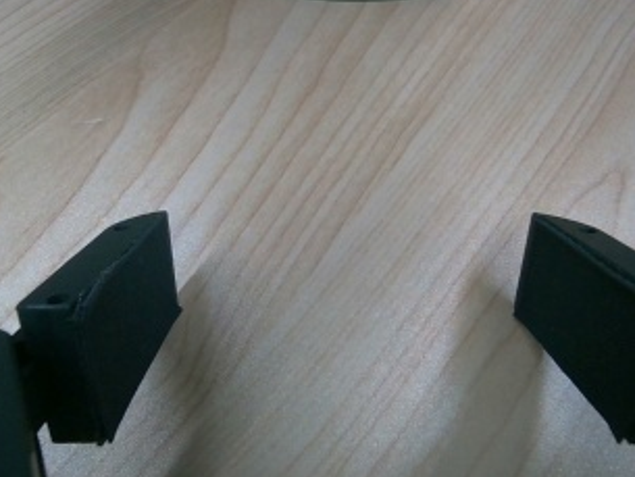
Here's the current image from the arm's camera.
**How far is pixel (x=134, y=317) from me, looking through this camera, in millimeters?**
Approximately 74 mm.

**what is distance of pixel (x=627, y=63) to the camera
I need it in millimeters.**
I'd say 136 mm.

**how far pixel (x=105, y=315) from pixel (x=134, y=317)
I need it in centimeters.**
That's roughly 0.9 cm.

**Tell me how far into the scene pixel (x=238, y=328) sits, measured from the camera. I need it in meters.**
Depth: 0.099 m.

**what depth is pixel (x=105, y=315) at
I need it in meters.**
It's about 0.065 m away.

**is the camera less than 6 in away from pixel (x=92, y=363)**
Yes

